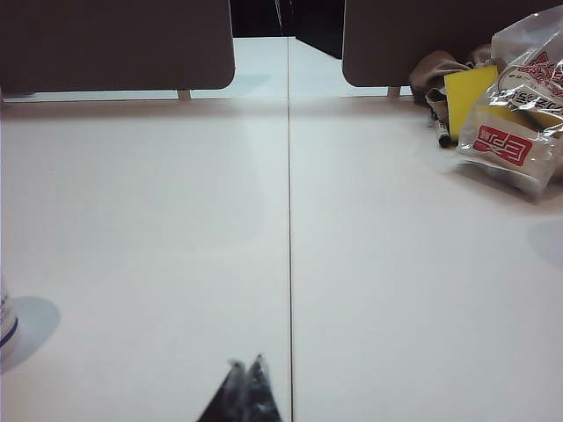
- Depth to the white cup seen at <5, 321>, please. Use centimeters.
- About 27.3 cm
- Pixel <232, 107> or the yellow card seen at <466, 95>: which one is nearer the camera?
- The yellow card seen at <466, 95>
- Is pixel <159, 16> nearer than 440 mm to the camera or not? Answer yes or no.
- No
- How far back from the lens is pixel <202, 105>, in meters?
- About 0.751 m
